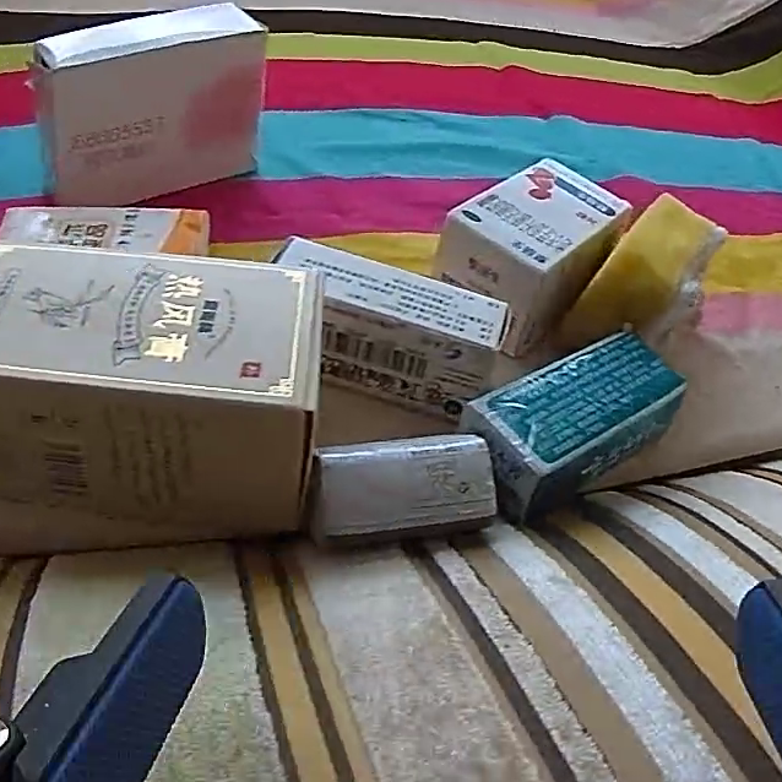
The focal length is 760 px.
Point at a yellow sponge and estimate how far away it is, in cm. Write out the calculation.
Position in the image: (646, 287)
Edge pixels: (604, 261), (681, 316)
Span in the image = √((681 − 604)² + (316 − 261)²) = 95 px
Real span ≈ 3.0 cm
Depth = focal length × real span ÷ span in the image = 760 × 3.0 ÷ 95 = 24.0 cm
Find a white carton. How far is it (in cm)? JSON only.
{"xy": [148, 104], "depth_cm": 24.8}
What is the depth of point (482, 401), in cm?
21.0
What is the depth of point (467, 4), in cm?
53.0
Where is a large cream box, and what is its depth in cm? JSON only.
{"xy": [148, 386], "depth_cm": 15.5}
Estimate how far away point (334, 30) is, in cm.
43.6
